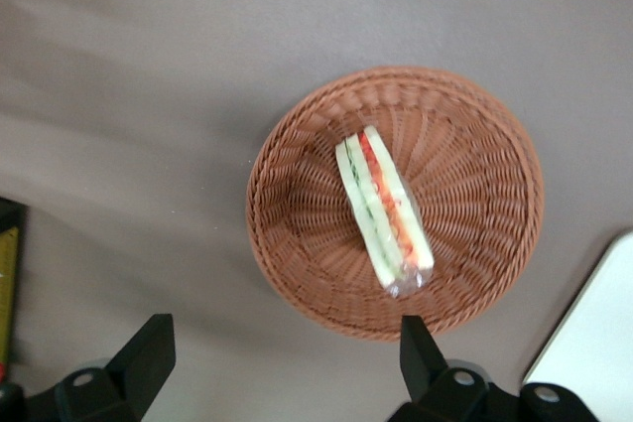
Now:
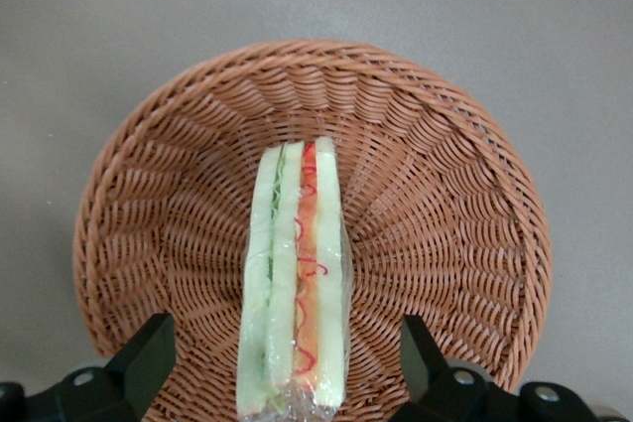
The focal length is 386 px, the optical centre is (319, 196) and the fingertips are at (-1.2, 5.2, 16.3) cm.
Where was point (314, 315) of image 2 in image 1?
[402, 226]
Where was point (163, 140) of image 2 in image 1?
[277, 165]
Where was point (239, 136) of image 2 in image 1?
[315, 145]
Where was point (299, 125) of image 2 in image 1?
[348, 124]
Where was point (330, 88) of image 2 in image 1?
[362, 97]
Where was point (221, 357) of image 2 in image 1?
[352, 282]
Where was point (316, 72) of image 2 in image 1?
[351, 93]
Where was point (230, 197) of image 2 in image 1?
[324, 182]
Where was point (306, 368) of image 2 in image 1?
[409, 253]
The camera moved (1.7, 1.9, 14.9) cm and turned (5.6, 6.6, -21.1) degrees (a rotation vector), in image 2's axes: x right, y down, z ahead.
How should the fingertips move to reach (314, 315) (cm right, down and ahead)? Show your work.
Match in image 1: (402, 226)
Lens distortion: small
Without the rotation = (402, 226) rotated by (-5.6, -6.6, 21.1) degrees = (335, 283)
Parallax in y = 283 - 315 = -32 px
Pixels from centre = 283 - 196 = 87 px
Depth = (focal length * move down - pixels from centre * move ahead) / parallax = (386 * 1.9 - 87 * 14.9) / (-32) = (733.4 - 1296.3) / (-32) = -562.9 / (-32) = 17.6 cm
Right of the camera = (x - centre x) * depth / focal length = (314 - 319) * 17.6 / 386 = -0.2 cm
Down from the camera = (y - centre y) * depth / focal length = (315 - 196) * 17.6 / 386 = 5.4 cm
Offset = (right, down, depth) - fingertips = (-0.2, 5.4, 17.6) - (-1.2, 5.2, 16.3) = (1.0, 0.2, 1.3) cm
Would the fingertips close on that exact spot? maybe
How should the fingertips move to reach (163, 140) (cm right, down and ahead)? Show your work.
Match in image 1: (277, 165)
Lens distortion: small
Without the rotation = (277, 165) rotated by (-5.6, -6.6, 21.1) degrees = (240, 180)
Parallax in x = 240 - 163 = 77 px
Pixels from centre = 240 - 319 = -79 px
Depth = (focal length * move right - pixels from centre * move ahead) / parallax = (386 * 1.7 - (-79) * 14.9) / 77 = (656.2 - (-1177.1)) / 77 = 1833.3 / 77 = 23.8 cm
Right of the camera = (x - centre x) * depth / focal length = (163 - 319) * 23.8 / 386 = -9.6 cm
Down from the camera = (y - centre y) * depth / focal length = (140 - 196) * 23.8 / 386 = -3.5 cm
Offset = (right, down, depth) - fingertips = (-9.6, -3.5, 23.8) - (-1.2, 5.2, 16.3) = (-8.4, -8.7, 7.5) cm
Would the fingertips close on that exact spot? no
